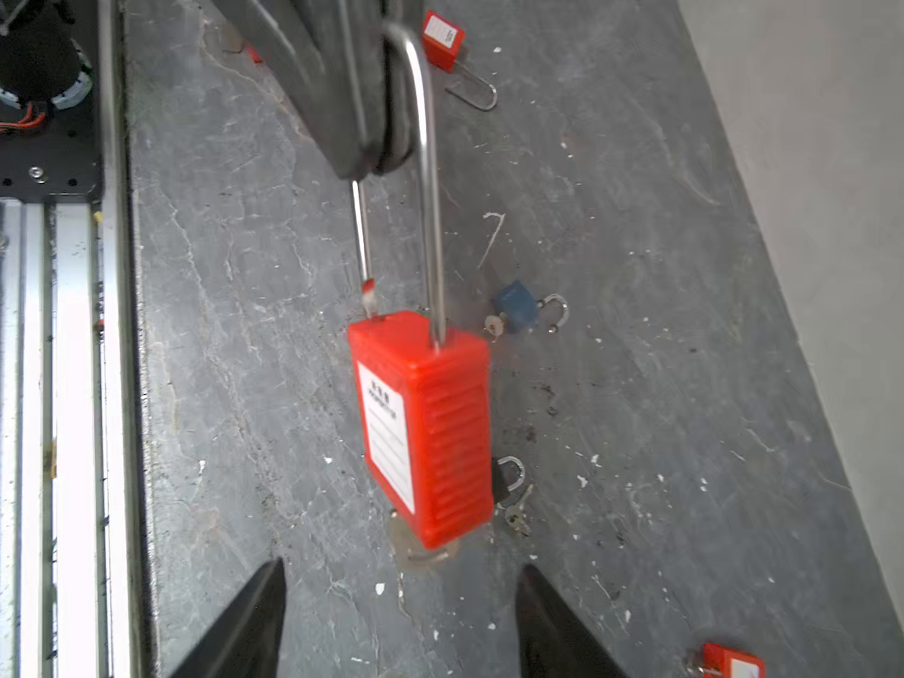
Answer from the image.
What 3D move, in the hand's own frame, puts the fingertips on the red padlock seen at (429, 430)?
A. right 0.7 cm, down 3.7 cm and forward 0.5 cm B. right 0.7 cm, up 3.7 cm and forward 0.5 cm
B. right 0.7 cm, up 3.7 cm and forward 0.5 cm
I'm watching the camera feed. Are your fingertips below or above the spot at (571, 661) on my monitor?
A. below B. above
B. above
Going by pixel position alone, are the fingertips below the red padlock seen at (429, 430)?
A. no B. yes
B. yes
